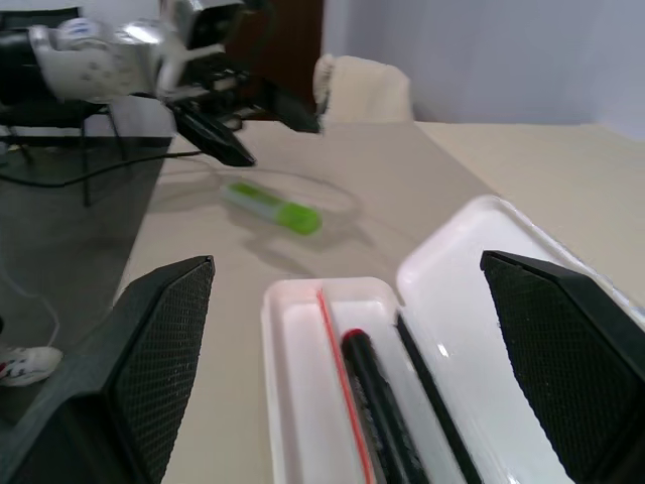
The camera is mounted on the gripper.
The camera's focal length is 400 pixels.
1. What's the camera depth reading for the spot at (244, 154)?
305 mm
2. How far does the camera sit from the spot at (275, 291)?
283 mm
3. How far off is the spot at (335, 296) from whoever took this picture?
290 mm
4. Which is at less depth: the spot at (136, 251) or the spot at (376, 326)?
the spot at (376, 326)
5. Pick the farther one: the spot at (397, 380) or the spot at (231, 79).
the spot at (231, 79)
